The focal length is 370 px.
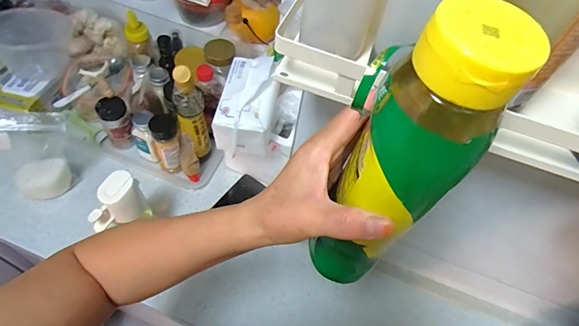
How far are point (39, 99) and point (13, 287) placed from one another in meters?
0.653

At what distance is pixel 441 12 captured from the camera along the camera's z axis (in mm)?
175

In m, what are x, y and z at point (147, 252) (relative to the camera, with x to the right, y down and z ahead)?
(-0.124, 0.079, 0.313)

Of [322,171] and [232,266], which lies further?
[232,266]

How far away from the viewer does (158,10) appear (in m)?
1.046

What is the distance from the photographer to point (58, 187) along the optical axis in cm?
73.3

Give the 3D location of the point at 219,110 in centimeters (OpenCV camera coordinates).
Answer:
(-11.7, -8.6, 61.6)

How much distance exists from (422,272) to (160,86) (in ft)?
2.198

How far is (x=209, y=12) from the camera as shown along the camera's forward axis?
881 mm

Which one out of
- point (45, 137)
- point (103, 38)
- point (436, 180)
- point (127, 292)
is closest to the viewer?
point (436, 180)

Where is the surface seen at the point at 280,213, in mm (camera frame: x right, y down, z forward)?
(-7, 36, 256)

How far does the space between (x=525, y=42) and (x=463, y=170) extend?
0.067 meters

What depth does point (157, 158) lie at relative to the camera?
803mm

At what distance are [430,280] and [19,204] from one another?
0.836 m

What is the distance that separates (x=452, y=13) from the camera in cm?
17.5

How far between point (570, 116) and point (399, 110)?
24.0 cm

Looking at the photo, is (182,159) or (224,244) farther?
(182,159)

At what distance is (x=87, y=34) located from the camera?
0.928 meters

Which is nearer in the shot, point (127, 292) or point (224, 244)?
point (224, 244)

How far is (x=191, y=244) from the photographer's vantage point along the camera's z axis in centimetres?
29.8

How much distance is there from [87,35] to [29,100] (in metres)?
0.246

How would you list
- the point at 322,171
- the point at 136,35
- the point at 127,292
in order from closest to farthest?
the point at 322,171
the point at 127,292
the point at 136,35

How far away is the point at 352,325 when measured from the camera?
0.665 meters
